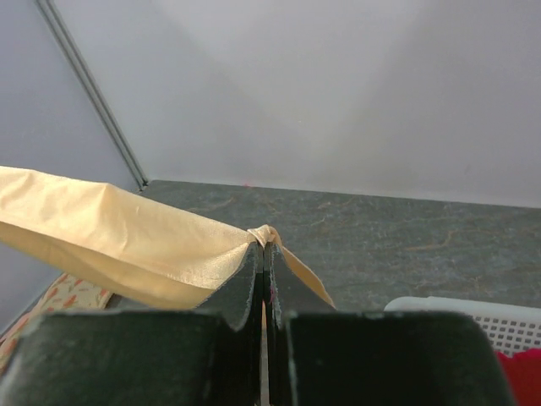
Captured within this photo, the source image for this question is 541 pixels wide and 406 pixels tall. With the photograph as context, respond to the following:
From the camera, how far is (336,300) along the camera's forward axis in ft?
2.063

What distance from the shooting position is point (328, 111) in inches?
29.49

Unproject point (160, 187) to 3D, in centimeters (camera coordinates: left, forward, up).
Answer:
(35.8, 108.5, 5.5)

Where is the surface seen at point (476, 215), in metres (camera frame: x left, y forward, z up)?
(-0.455, 0.718, -0.025)

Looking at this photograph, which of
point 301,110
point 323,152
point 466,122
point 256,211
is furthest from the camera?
point 256,211

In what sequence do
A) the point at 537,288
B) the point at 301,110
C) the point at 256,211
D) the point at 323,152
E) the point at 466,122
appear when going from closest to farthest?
the point at 537,288 < the point at 466,122 < the point at 301,110 < the point at 323,152 < the point at 256,211

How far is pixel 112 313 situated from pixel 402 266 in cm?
69.4

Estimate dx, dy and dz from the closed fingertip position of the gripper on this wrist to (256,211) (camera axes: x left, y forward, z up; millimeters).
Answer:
(31, 733, 0)

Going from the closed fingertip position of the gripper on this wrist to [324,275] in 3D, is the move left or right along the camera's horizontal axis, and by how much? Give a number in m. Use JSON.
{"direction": "right", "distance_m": 0.115}

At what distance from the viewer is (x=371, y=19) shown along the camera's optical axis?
599 mm

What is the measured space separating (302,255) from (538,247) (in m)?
0.457

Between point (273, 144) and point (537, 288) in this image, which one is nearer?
point (537, 288)

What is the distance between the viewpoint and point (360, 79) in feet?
2.220

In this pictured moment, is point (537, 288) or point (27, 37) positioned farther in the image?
point (27, 37)

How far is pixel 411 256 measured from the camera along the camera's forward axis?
672mm

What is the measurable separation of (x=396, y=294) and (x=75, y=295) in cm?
66.3

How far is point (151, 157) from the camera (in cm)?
107.8

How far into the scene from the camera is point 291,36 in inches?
26.47

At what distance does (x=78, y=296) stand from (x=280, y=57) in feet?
2.209

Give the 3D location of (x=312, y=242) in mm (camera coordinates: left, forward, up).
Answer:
(-99, 757, -88)

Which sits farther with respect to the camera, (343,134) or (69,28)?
(69,28)

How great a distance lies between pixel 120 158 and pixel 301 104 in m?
0.658

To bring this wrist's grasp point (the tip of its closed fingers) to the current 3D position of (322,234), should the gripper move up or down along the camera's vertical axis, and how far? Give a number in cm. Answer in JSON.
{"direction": "down", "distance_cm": 5.0}

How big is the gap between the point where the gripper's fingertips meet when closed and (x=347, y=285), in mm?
542

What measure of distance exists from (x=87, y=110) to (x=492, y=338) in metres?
1.092

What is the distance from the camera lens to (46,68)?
84.6 cm

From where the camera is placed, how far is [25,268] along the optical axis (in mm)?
845
